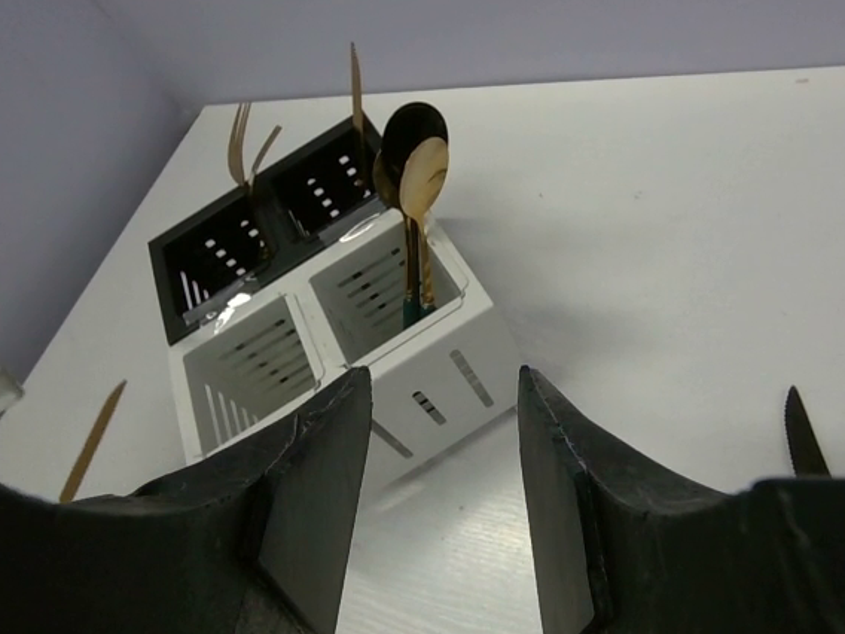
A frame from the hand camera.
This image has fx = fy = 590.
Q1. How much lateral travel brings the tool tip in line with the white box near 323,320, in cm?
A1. 7.6 cm left

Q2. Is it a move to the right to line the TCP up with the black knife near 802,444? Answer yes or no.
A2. yes

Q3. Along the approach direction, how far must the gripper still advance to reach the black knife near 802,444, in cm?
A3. 7.9 cm

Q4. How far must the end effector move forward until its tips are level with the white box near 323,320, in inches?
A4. 5.1 in

